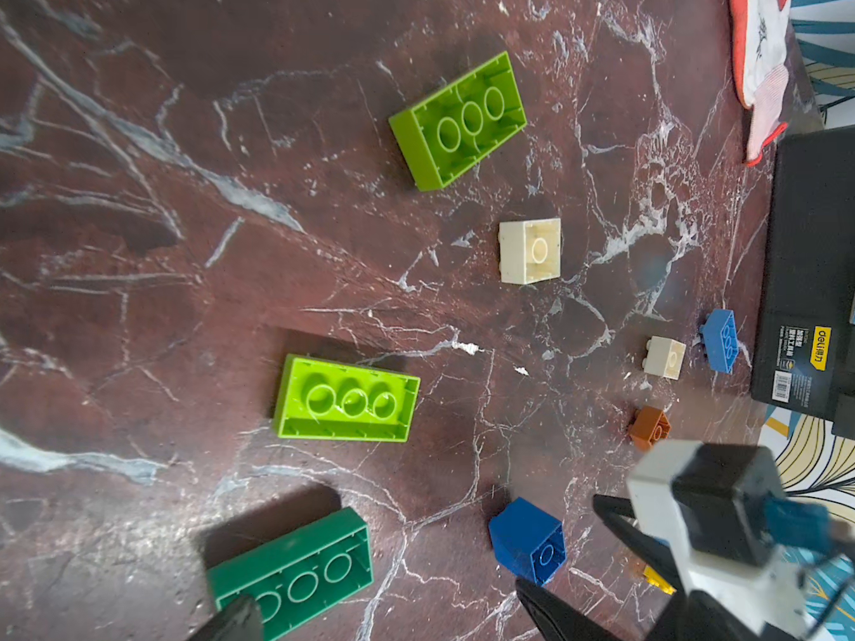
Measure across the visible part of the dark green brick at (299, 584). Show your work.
Physical size ~ 3.7 cm
Edge pixels: (278, 538), (314, 617)
Size in pixels = sqrt((314 - 278)**2 + (617 - 538)**2) = 87 px
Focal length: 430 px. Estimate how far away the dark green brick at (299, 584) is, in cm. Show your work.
Distance = focal length * physical size / size in pixels = 430 * 3.7 / 87 = 18.3 cm
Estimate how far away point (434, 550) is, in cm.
26.6
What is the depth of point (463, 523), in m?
0.278
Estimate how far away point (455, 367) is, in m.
0.248
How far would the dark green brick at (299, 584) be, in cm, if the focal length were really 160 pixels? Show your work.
Distance = focal length * physical size / size in pixels = 160 * 3.7 / 87 = 6.8 cm
